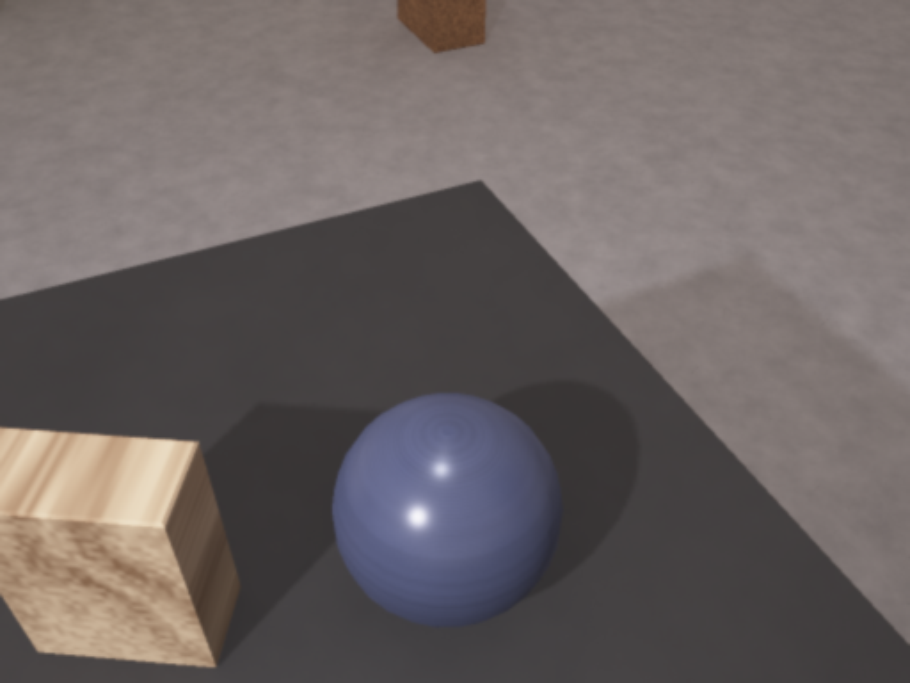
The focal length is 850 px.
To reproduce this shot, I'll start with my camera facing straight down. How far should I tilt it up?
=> Around 48°.
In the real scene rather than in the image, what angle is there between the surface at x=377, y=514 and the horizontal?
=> Around 50°.
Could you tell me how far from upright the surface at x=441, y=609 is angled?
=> Around 0°.
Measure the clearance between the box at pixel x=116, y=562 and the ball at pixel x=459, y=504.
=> Around 3.1 centimeters.
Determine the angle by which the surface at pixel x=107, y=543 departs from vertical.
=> Around 0°.
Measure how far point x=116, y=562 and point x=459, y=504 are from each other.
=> Around 8.7 centimeters.
